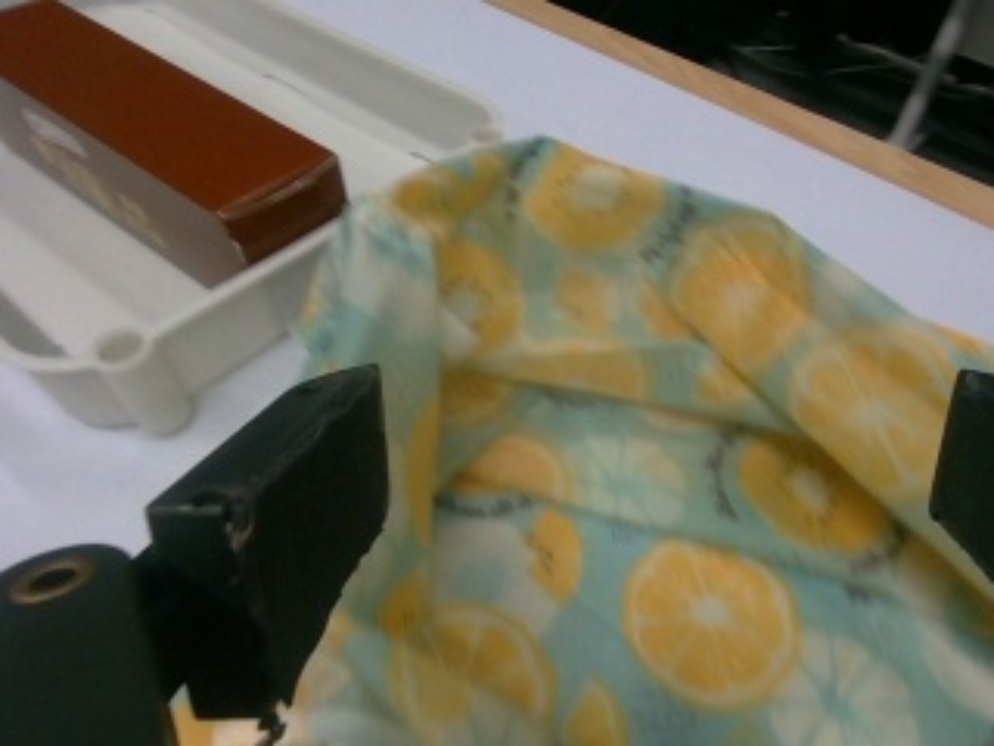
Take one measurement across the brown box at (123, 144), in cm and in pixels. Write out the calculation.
True span ≈ 6.5 cm
Edges: (91, 203), (168, 64)
Apparent span = √((168 - 91)² + (203 - 64)²) = 159 px
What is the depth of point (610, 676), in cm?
18.5
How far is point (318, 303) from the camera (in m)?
0.181
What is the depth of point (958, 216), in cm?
35.4
